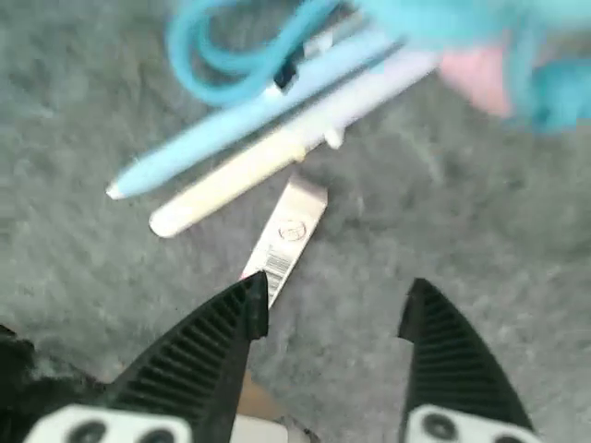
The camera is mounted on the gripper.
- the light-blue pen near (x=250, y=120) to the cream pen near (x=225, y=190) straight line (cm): 2.8
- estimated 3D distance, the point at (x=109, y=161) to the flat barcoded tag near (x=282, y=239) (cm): 7.3
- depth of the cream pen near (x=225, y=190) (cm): 15.7
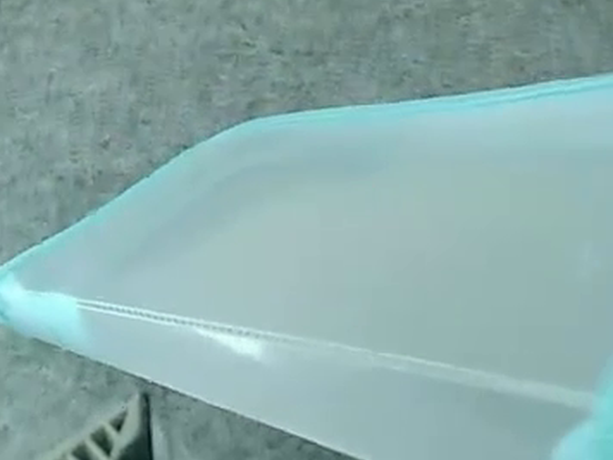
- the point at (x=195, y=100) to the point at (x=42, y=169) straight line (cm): 5.8
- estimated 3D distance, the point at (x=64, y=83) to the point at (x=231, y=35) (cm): 6.3
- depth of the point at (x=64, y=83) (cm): 28.0
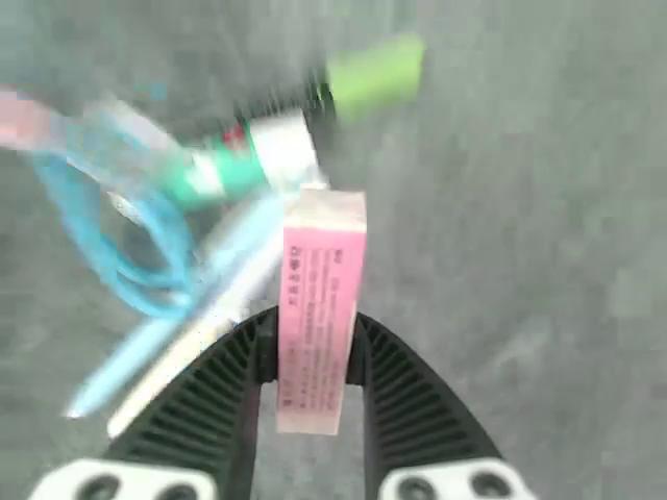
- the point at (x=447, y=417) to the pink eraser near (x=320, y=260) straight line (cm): 4.2
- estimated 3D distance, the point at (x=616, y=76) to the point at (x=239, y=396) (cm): 21.6
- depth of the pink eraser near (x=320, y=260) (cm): 10.8
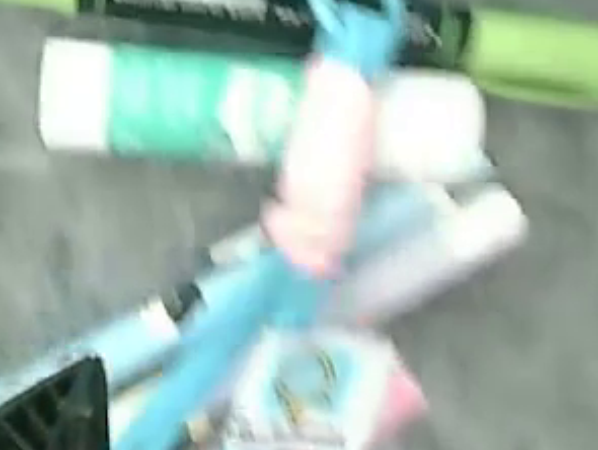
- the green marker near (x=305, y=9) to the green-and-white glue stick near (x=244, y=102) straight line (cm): 2.2
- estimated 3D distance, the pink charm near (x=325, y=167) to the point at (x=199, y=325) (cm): 4.4
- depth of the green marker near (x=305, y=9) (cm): 18.0
